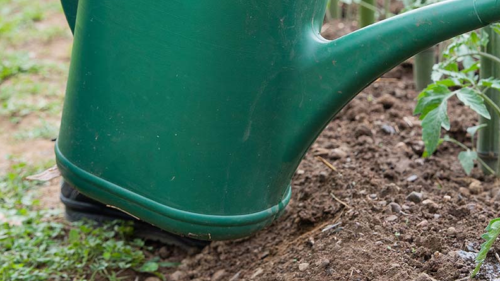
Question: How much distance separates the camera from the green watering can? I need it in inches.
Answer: 37.9 in

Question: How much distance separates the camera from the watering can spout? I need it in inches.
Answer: 38.5 in

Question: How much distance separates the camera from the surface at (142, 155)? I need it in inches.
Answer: 38.9 in

